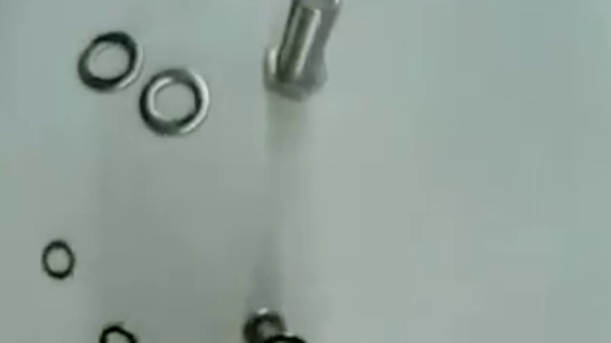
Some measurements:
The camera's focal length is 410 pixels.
For a 50 millimetres opening, is the small washer seen at (172, 78) narrow enough?
a: Yes b: No
a: Yes
